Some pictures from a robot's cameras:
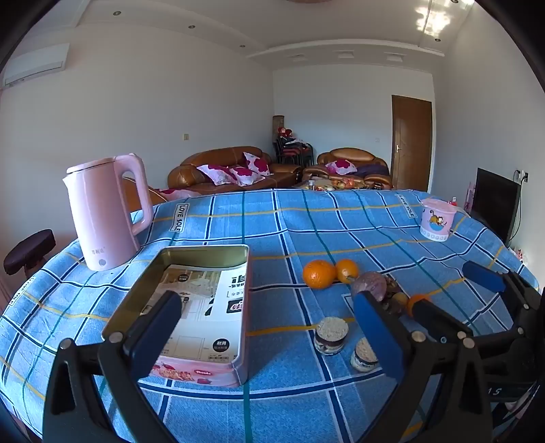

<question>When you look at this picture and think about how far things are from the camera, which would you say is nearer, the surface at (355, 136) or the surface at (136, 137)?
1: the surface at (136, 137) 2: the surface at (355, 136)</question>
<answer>1</answer>
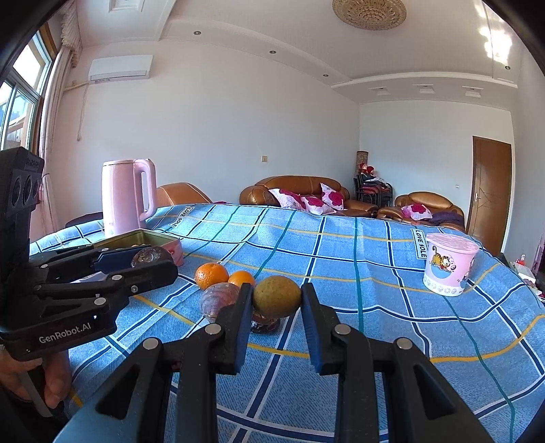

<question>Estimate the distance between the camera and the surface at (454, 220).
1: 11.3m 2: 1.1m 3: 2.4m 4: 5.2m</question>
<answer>3</answer>
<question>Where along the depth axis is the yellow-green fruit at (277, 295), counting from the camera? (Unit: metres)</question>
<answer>0.1m</answer>
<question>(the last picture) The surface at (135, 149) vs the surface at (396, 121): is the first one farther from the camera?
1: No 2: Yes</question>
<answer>1</answer>
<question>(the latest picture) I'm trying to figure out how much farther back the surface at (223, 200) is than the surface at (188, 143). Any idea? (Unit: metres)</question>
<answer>0.5m</answer>
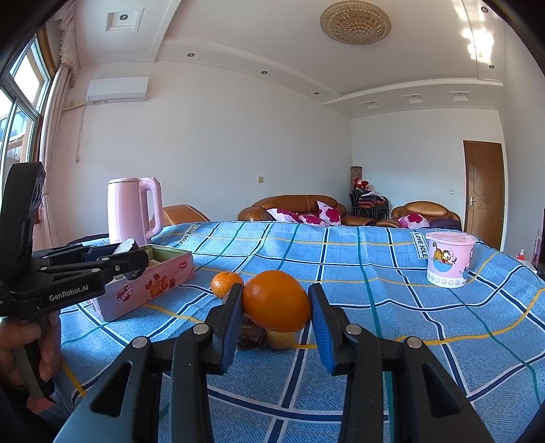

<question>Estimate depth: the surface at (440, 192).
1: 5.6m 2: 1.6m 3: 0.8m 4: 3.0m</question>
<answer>4</answer>
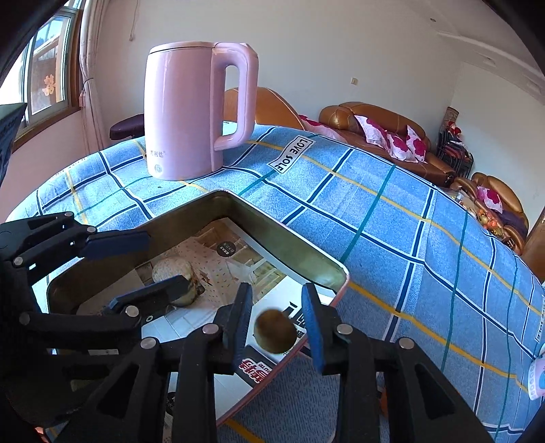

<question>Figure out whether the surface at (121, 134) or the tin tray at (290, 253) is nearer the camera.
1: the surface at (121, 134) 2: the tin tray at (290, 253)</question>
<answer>2</answer>
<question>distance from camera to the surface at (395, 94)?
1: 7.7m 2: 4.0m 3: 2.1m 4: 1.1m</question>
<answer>3</answer>
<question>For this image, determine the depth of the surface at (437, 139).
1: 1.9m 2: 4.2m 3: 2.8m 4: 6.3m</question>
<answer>3</answer>
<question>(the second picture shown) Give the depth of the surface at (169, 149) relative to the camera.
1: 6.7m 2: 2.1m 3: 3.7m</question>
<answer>2</answer>
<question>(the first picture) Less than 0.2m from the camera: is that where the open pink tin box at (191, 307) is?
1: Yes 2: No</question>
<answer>2</answer>
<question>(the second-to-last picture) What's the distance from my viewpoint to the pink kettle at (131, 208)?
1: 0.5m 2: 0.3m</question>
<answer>1</answer>
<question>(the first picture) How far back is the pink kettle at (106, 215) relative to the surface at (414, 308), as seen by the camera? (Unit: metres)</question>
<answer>0.2m</answer>
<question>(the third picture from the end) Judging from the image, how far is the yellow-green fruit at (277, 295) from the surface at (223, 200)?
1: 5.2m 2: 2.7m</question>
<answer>2</answer>
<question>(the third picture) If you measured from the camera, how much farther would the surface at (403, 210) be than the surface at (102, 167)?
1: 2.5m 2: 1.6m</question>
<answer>2</answer>
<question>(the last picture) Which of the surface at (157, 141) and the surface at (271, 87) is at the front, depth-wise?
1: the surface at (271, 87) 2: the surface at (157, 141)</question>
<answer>2</answer>
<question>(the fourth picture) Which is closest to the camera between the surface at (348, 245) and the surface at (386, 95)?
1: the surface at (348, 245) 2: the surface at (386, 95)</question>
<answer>1</answer>
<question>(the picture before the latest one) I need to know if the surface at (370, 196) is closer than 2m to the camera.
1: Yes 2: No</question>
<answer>2</answer>
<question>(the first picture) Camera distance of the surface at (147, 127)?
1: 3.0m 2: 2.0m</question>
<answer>2</answer>
